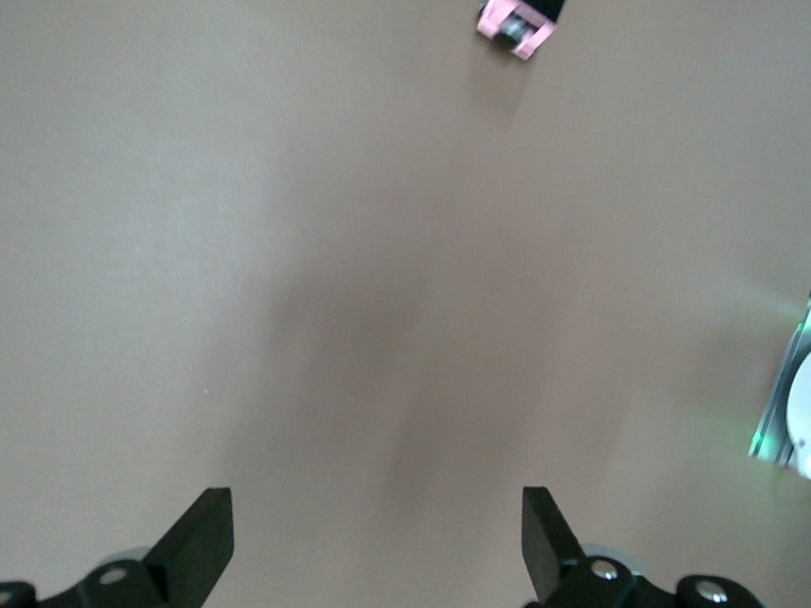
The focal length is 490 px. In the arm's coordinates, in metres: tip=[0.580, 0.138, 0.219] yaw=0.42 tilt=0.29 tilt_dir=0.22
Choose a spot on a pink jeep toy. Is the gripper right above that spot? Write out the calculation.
Pink jeep toy: pixel (516, 24)
Spot straight below the gripper: (313, 352)
Offset right in the picture ~ 0.163 m
Offset up in the picture ~ 0.246 m
Picture right, in the arm's axes = (cos(yaw), sin(yaw)) = (cos(0.42), sin(0.42)) = (0.913, 0.408)
Picture up, in the arm's axes = (-sin(yaw), cos(yaw)) = (-0.408, 0.913)
Move = offset right * picture right + offset up * picture up = 0.163 * (0.913, 0.408) + 0.246 * (-0.408, 0.913) = (0.048, 0.291) m
Goal = tip + move = (0.580, 0.138) + (0.048, 0.291) = (0.628, 0.429) m
Length of the move = sqrt(0.048**2 + 0.291**2) = 0.295 m
Lined up (within 0.02 m)? 0.295 >= 0.02, so no
